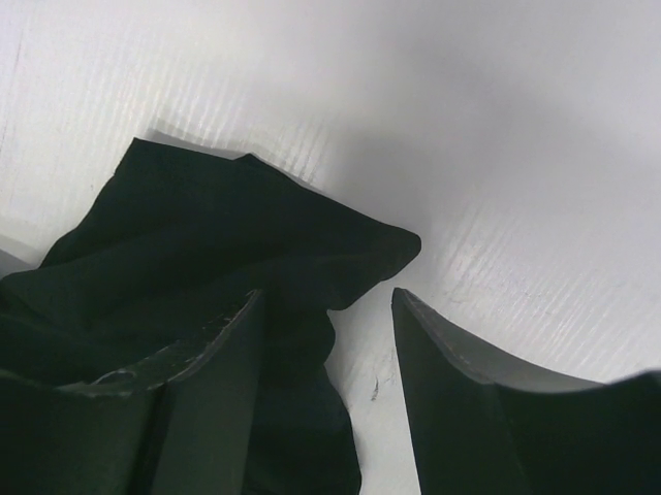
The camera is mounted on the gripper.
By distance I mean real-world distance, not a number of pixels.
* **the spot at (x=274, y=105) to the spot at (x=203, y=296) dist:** 89 mm
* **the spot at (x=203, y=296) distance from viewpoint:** 181 mm
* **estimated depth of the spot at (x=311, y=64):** 163 mm
